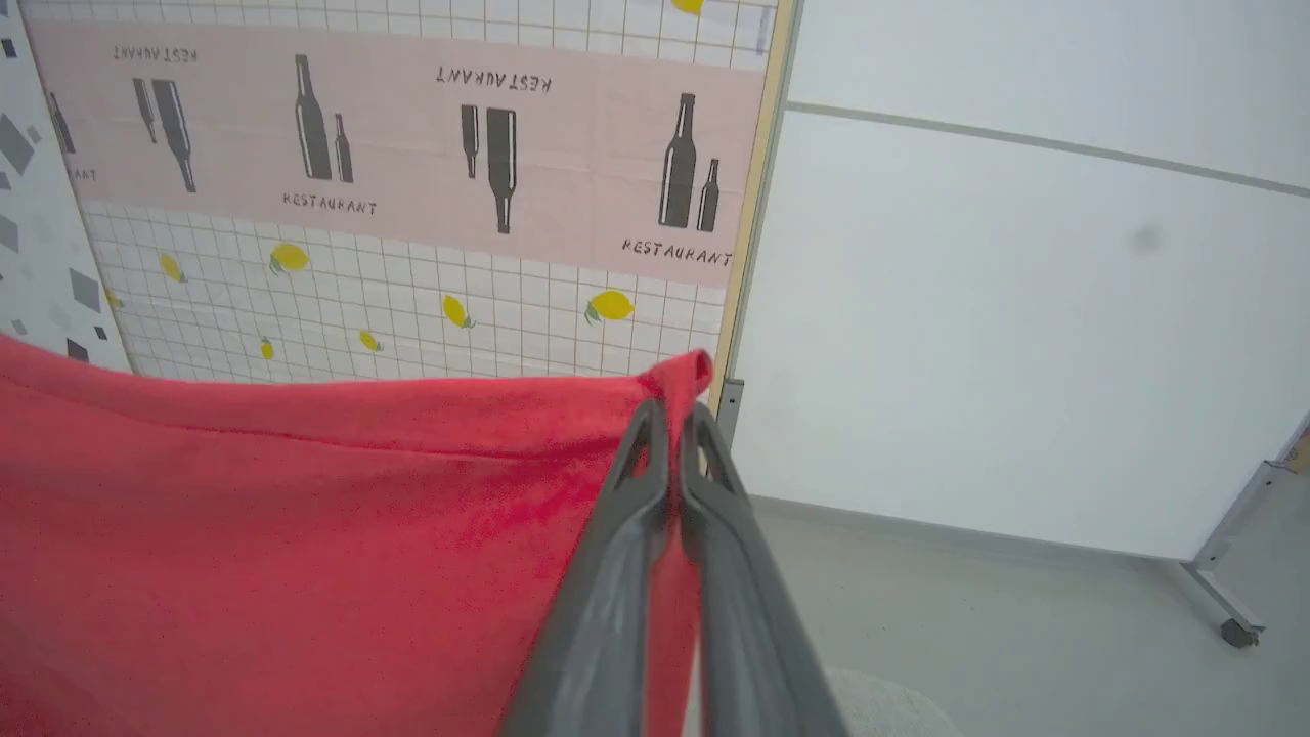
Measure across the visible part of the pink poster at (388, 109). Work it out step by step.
Real size: about 30.2 cm
Edges: (371, 232), (399, 36)
Size in the image = sqrt((399 - 371)^2 + (232 - 36)^2) = 198 px
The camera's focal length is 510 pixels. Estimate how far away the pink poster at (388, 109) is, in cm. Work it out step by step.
Depth = focal length * real size / size in the image = 510 * 30.2 / 198 = 77.8 cm
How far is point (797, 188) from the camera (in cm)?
87.5
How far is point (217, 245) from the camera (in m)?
0.898
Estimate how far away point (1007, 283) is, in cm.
89.4
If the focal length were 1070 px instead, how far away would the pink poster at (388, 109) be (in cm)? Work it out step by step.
Depth = focal length * real size / size in the image = 1070 * 30.2 / 198 = 163.2 cm
